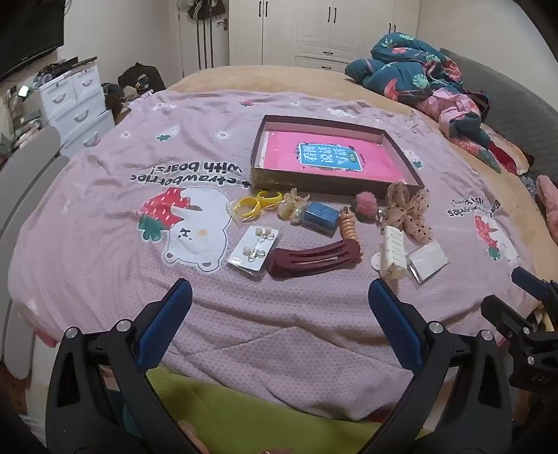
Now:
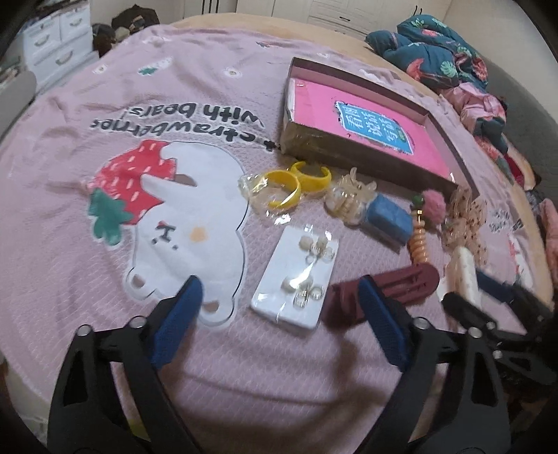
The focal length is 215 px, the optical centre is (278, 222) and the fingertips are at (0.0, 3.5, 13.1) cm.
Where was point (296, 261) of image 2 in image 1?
[253, 241]
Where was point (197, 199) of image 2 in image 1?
[202, 216]
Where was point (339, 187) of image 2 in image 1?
[283, 201]
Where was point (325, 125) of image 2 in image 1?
[285, 165]
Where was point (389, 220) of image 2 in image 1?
[318, 216]
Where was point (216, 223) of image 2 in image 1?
[212, 227]
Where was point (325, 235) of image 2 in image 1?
[272, 228]
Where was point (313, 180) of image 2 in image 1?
[268, 200]
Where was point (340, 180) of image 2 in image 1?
[285, 197]
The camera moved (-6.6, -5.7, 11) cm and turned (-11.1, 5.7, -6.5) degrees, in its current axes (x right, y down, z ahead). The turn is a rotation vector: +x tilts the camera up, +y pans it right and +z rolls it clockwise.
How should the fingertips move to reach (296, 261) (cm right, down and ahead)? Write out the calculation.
Match in image 1: (253, 241)
Lens distortion: small
With the camera's turn undone = (253, 241) rotated by (11.1, -5.7, 6.5) degrees = (231, 195)
Parallax in y = 195 - 261 = -66 px
Pixels from centre = 195 - 222 = -27 px
Depth = (focal length · move down - pixels from centre · move ahead) / parallax = (215 · (-5.7) - (-27) · 11) / (-66) = (-1225.5 - (-297)) / (-66) = -928.5 / (-66) = 14.1 cm
Right of the camera = (x - centre x) · depth / focal length = (296 - 278) · 14.1 / 215 = 1.2 cm
Down from the camera = (y - centre y) · depth / focal length = (261 - 222) · 14.1 / 215 = 2.6 cm
From the fingertips = (right, down, depth) - fingertips = (1.2, 2.6, 14.1) - (0.0, 3.5, 13.1) = (1.2, -0.9, 1.0) cm
Between the fingers? maybe
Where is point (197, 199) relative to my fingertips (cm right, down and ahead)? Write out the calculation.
Match in image 1: (202, 216)
Lens distortion: small
With the camera's turn undone = (202, 216) rotated by (11.1, -5.7, 6.5) degrees = (178, 162)
Parallax in y = 162 - 199 = -37 px
Pixels from centre = 162 - 222 = -60 px
Depth = (focal length · move down - pixels from centre · move ahead) / parallax = (215 · (-5.7) - (-60) · 11) / (-37) = (-1225.5 - (-660)) / (-37) = -565.5 / (-37) = 15.3 cm
Right of the camera ≈ -6.1 cm
Down from the camera ≈ -1.7 cm
From the fingertips = (right, down, depth) - fingertips = (-6.1, -1.7, 15.3) - (0.0, 3.5, 13.1) = (-6.1, -5.2, 2.2) cm
Between the fingers? no
